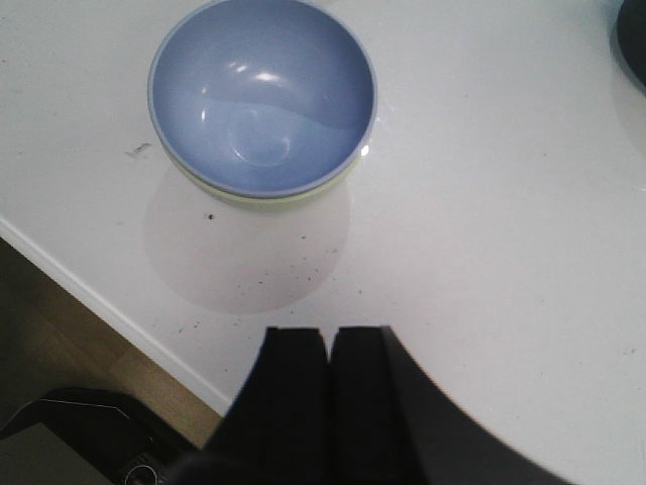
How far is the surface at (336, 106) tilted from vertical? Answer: 38°
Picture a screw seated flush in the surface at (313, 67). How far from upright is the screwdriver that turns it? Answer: 61°
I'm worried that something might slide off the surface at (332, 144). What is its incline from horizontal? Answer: 44°
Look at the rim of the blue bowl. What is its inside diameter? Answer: 12.7 cm
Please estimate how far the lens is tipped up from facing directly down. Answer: 22°
